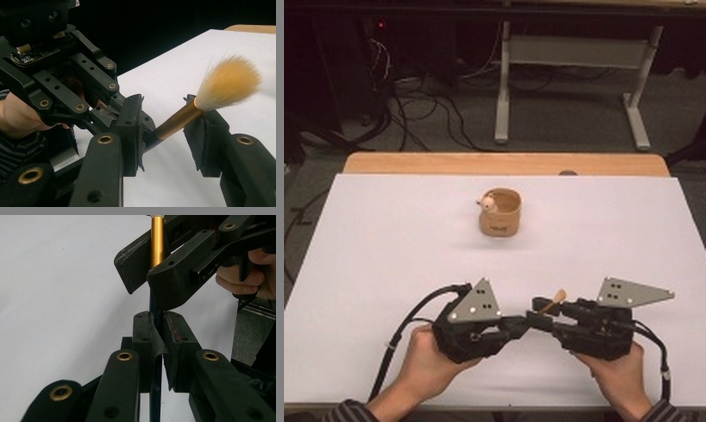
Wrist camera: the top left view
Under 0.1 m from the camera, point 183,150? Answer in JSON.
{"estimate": false}

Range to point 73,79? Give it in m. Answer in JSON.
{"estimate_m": 0.17}

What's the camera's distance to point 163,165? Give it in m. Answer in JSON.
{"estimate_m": 0.24}

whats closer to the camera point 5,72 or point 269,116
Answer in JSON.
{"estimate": "point 5,72"}

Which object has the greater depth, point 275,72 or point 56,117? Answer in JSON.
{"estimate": "point 275,72"}

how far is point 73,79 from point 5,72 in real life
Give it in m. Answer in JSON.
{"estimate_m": 0.05}

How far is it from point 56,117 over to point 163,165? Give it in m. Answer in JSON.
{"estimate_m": 0.16}

